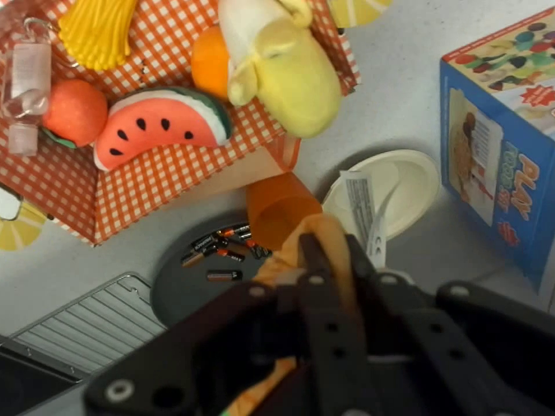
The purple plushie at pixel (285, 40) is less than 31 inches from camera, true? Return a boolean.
Not in this picture.
Guess how far the surface at (446, 93) is from the lens. In inches, please.
17.7
Point to the basket, then give the depth in inches.
(148, 184), 14.0 inches
Find any batteries and give the pixel.
(224, 275)
